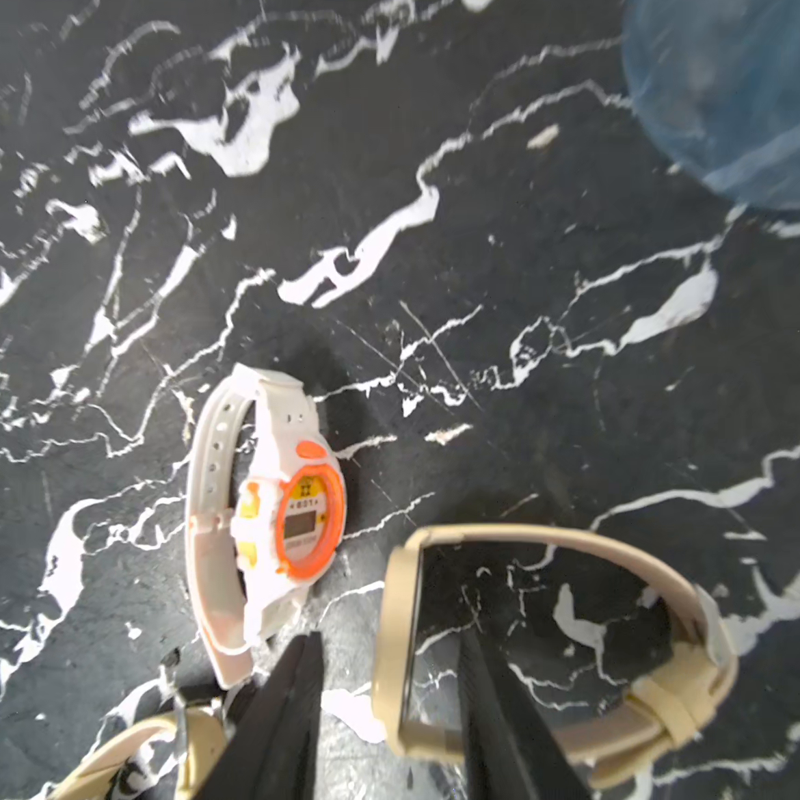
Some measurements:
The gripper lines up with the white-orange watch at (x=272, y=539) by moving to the left.
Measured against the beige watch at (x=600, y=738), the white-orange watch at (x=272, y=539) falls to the left in the image.
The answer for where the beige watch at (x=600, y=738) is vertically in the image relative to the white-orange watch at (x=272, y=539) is down.
